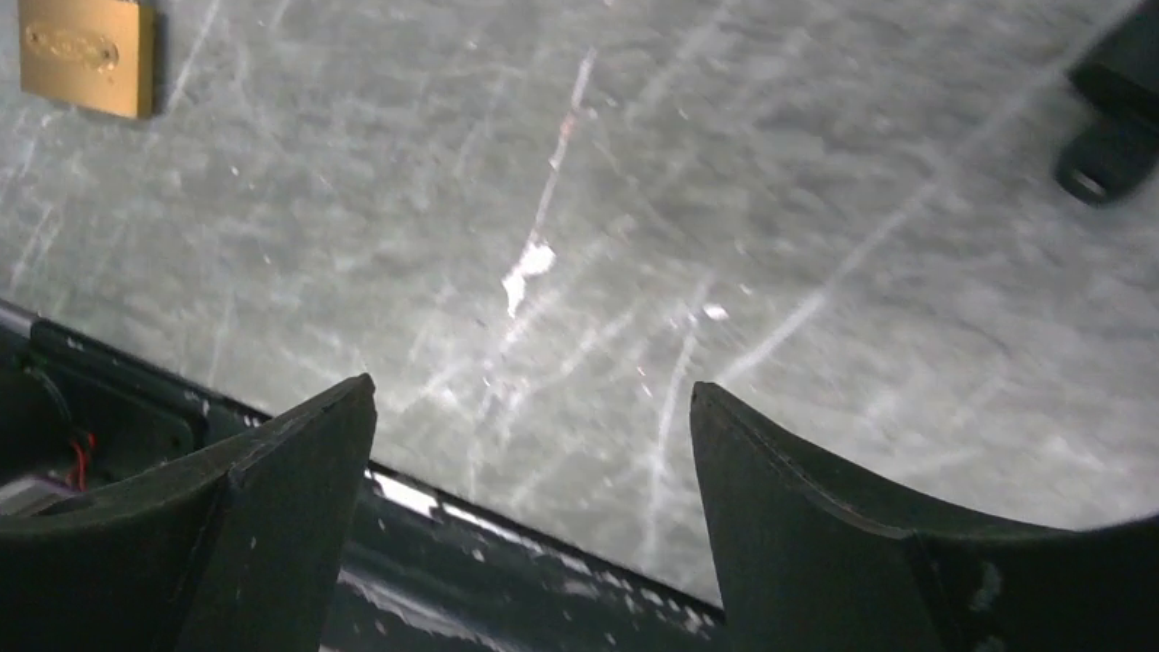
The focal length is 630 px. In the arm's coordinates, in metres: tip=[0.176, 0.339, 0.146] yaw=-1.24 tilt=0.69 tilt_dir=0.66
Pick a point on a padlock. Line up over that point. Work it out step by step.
Padlock: at (86, 32)
Going straight down, the gripper lands at: (621, 291)
Error right in the picture ≈ -0.242 m
Error up in the picture ≈ 0.113 m
Picture right, in the arm's axes = (cos(yaw), sin(yaw)) = (cos(-1.24), sin(-1.24)) = (0.325, -0.946)
Picture up, in the arm's axes = (-sin(yaw), cos(yaw)) = (0.946, 0.325)
Move = error right * picture right + error up * picture up = -0.242 * (0.325, -0.946) + 0.113 * (0.946, 0.325) = (0.028, 0.266) m
Goal = tip + move = (0.176, 0.339) + (0.028, 0.266) = (0.204, 0.605) m
Distance to move = sqrt(0.028^2 + 0.266^2) = 0.267 m
Already lined up (within 0.02 m)? 0.267 >= 0.02, so no
